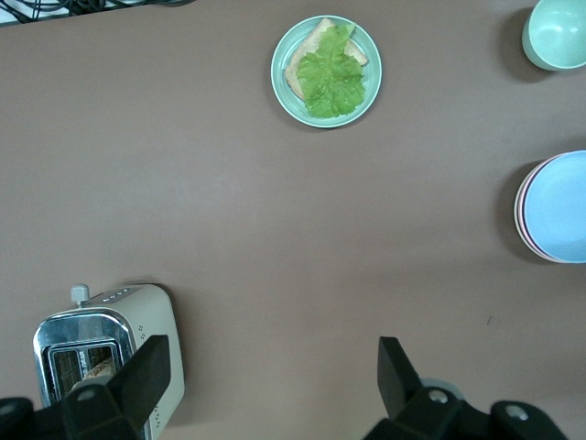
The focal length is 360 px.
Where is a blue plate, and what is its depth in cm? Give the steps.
Location: (560, 206)
Endpoints: (554, 159), (554, 258)
Size in the image = 258 − 159 = 99 px
Actual size ≈ 17.9 cm
Distance from the camera = focal length × actual size / size in the image = 360 × 17.9 / 99 = 65.1 cm
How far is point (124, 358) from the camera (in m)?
0.519
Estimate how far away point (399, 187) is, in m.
0.672
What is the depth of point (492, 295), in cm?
68.1
